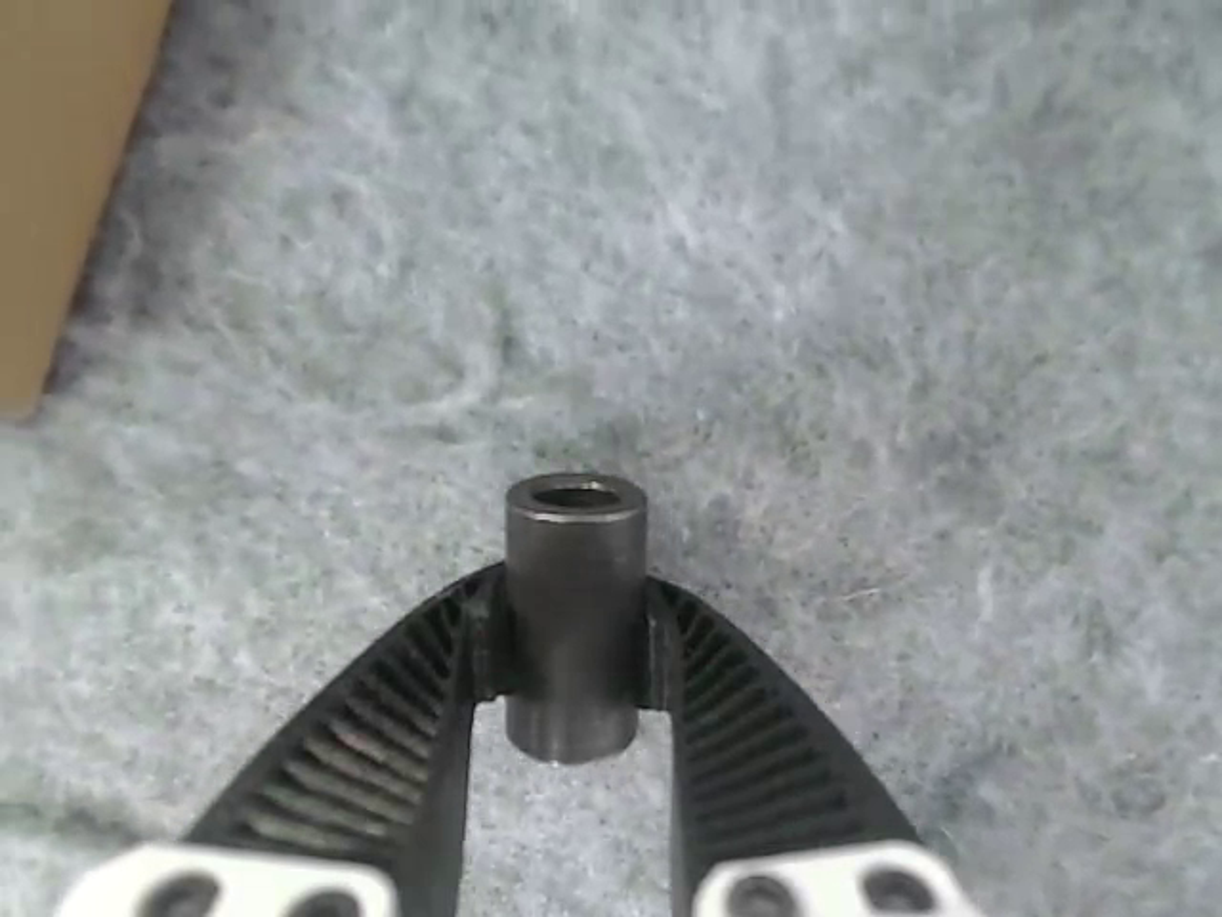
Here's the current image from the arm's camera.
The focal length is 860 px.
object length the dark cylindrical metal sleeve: 4 cm.
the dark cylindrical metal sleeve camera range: 11 cm.
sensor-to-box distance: 10 cm.
